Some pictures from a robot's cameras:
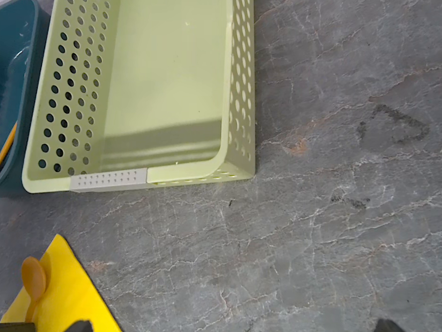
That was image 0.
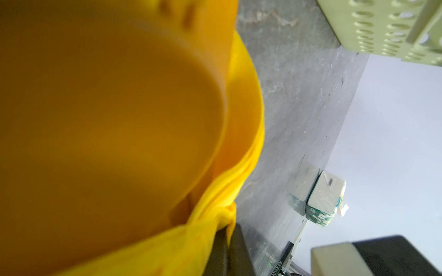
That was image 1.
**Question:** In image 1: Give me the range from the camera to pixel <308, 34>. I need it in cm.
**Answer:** 10.3

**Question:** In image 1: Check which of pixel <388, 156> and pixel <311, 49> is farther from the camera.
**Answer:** pixel <388, 156>

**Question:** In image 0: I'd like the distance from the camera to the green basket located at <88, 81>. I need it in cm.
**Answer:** 36.7

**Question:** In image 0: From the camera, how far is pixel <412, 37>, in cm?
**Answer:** 25.2

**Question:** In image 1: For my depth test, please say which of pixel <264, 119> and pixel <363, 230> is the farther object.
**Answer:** pixel <363, 230>

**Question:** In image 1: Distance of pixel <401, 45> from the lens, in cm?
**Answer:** 11.3

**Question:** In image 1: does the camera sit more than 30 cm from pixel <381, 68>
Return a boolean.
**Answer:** True

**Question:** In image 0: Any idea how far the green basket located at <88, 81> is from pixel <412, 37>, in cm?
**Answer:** 32.9

